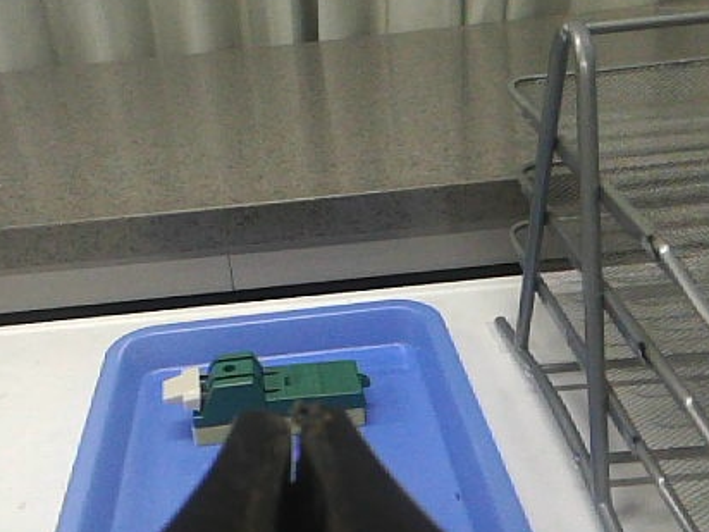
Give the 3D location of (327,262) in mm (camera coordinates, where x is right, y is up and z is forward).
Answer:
(-24, 3, 759)

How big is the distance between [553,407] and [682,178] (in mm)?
177

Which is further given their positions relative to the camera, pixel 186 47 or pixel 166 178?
pixel 186 47

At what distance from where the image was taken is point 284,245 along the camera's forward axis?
2.441ft

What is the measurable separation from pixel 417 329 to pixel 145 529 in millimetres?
258

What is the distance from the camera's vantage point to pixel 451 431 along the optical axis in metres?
0.558

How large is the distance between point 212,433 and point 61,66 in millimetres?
889

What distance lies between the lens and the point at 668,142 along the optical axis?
0.611 meters

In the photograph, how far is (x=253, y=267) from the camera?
75.4cm

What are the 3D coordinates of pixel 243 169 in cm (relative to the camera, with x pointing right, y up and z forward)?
(-10.6, 9.2, 80.1)

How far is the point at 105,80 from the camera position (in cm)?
117.7

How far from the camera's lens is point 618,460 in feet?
1.721

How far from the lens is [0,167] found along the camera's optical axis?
2.828 feet

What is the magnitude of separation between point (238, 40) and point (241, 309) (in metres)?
0.693

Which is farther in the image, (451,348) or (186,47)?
(186,47)

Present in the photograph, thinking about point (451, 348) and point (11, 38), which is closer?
point (451, 348)

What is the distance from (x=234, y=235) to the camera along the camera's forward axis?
734 millimetres
